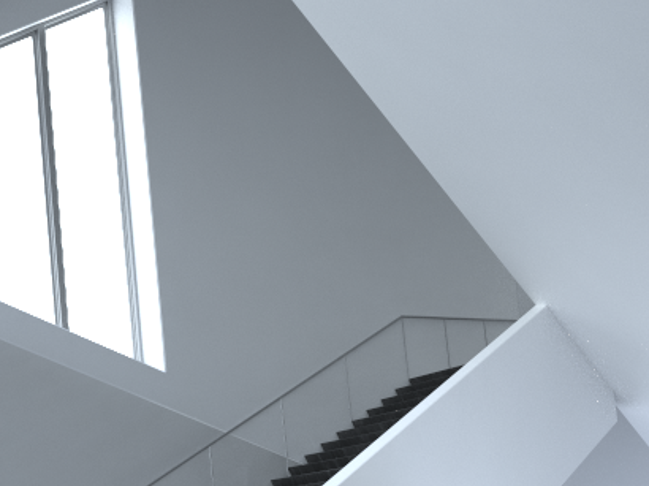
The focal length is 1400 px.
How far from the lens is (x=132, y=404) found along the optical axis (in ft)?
65.8

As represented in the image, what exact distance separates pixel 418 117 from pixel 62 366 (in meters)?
6.85

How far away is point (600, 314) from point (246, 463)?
6875 millimetres

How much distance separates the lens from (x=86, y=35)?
21674mm

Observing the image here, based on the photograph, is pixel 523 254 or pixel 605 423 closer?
pixel 523 254

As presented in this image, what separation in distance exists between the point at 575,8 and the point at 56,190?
10.8 meters

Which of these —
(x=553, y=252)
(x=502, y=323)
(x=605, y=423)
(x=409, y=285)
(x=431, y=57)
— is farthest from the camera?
(x=502, y=323)

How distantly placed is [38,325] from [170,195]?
3.13 meters

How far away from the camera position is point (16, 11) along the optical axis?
2014 centimetres

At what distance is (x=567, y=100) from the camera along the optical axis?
42.4 feet

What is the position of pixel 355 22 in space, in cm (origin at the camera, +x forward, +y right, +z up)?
(1433, 32, 221)

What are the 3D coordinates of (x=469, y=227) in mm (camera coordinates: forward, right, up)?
(26202, 2712, 297)

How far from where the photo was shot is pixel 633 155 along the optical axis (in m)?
13.0

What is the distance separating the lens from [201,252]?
21.5 m

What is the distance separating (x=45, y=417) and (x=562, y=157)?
8548mm

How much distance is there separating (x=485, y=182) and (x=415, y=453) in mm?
3159

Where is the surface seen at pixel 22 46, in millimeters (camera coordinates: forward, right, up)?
(20839, -4269, 2785)

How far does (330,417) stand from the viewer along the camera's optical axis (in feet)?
74.4

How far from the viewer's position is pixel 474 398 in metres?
15.7

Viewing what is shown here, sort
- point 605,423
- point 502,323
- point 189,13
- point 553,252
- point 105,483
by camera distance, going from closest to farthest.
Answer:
point 553,252 → point 605,423 → point 105,483 → point 189,13 → point 502,323

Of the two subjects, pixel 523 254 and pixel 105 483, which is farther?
pixel 105 483

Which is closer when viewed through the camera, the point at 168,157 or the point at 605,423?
the point at 605,423

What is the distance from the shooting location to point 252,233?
22331 mm
